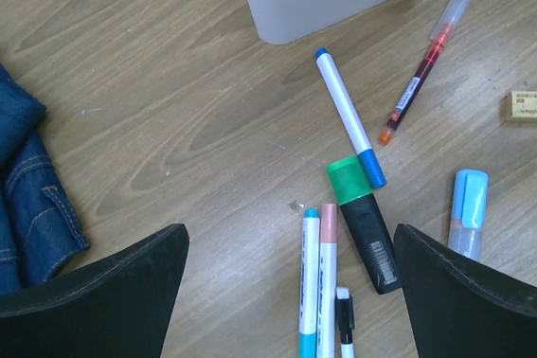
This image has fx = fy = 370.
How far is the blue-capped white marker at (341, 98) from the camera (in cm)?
30.1
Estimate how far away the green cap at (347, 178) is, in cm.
28.2
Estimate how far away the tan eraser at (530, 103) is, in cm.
29.3
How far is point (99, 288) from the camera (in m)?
0.09
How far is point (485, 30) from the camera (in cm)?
30.8
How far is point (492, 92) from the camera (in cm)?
30.1
